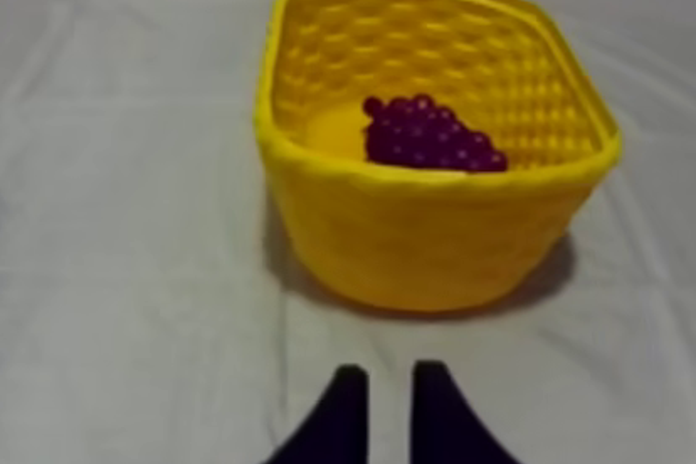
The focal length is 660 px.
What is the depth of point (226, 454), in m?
0.27
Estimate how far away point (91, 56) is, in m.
0.49
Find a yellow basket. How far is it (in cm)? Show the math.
Position in the image: (417, 239)
Edges: (258, 127), (614, 162)
Span in pixels = sqrt((614 - 258)^2 + (162 - 127)^2) = 358 px
Physical span ≈ 15.6 cm
Distance from the camera = focal length * physical span / span in pixels = 660 * 15.6 / 358 = 28.8 cm
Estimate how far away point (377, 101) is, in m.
0.43
